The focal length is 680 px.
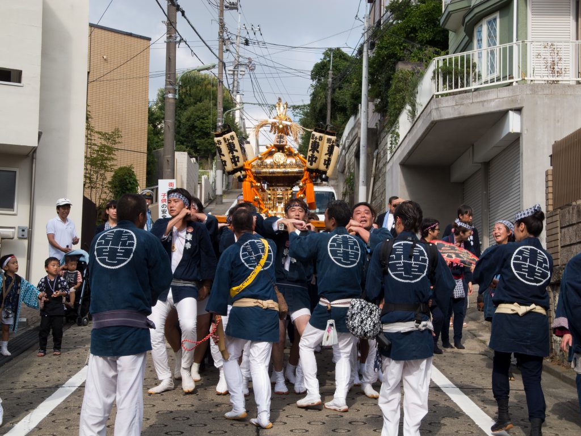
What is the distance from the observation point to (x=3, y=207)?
51.4ft

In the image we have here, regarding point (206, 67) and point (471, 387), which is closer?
point (471, 387)

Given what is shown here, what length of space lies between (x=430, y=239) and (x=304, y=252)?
2.59m

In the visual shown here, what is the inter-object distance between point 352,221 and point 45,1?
12.7 m

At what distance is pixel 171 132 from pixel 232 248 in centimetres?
930

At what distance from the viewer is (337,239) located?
6.72 m

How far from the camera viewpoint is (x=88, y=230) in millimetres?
18844

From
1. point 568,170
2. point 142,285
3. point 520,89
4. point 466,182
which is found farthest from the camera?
point 466,182

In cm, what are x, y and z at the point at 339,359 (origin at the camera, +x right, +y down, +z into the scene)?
(48, 139, 667)

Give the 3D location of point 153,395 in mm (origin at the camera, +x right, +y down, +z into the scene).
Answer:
(-1435, 1857, 7090)

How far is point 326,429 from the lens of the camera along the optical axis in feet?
19.5

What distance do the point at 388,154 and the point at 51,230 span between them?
1509 centimetres

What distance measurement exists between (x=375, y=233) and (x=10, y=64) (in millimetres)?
11232

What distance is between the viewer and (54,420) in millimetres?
6133

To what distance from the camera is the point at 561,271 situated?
29.6 ft

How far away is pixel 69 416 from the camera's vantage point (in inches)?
248

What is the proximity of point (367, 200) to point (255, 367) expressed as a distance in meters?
23.1

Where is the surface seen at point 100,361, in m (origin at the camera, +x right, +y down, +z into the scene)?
(-1.42, 1.07, 5.05)

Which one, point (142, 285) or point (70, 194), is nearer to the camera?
point (142, 285)

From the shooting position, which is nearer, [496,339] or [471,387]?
[496,339]

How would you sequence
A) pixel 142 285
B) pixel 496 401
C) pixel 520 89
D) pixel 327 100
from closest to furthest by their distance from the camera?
pixel 142 285 → pixel 496 401 → pixel 520 89 → pixel 327 100

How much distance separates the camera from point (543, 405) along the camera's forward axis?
18.9 ft

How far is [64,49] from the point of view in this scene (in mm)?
16641
